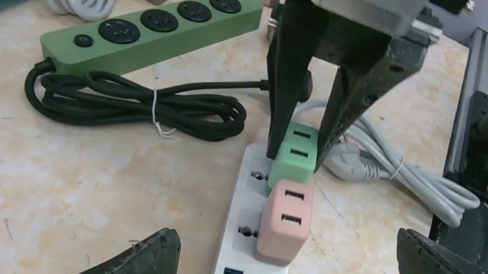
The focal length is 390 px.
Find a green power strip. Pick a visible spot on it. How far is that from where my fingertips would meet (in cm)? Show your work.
Where the fingertips would meet: at (286, 239), depth ≈ 14.9 cm
Green power strip: at (160, 30), depth ≈ 38.1 cm
Forward = object depth − fingertip depth = 38.1 − 14.9 = 23.2 cm
Right of the fingertips ≈ -12.4 cm
Down from the fingertips ≈ -17.4 cm
Total distance = √(forward² + right² + down²) = √(23.2² + (-12.4)² + (-17.4)²) = 31.5 cm
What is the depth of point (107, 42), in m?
0.353
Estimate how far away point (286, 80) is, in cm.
23.0
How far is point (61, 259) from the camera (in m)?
0.260
